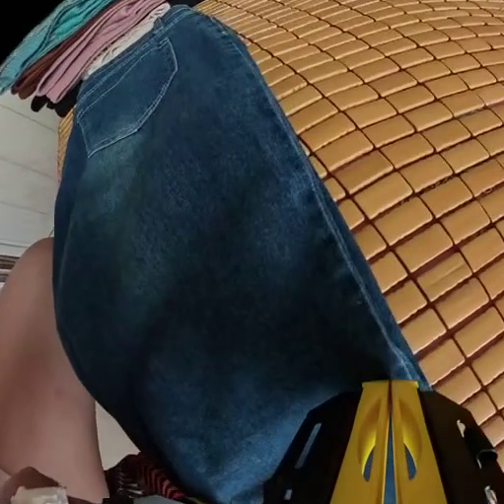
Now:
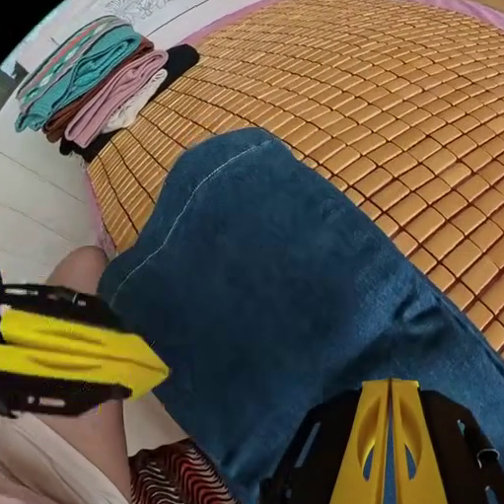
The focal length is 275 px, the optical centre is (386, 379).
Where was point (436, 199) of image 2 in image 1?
[502, 290]
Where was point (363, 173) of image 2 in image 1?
[412, 225]
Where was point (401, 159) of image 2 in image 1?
[469, 211]
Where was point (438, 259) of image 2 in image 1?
[484, 385]
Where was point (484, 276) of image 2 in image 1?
out of view
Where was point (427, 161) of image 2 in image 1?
[503, 222]
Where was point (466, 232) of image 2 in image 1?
out of view
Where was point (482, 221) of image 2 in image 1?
out of view
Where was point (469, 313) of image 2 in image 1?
[500, 452]
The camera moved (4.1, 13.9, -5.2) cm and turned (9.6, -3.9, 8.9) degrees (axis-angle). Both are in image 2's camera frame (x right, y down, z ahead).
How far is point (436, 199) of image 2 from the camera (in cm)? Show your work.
In image 1: (502, 290)
Lens distortion: too large to triangulate
Depth ≈ 25.1 cm
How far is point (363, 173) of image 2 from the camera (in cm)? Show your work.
In image 1: (412, 225)
Lens distortion: too large to triangulate
Depth ≈ 24.7 cm
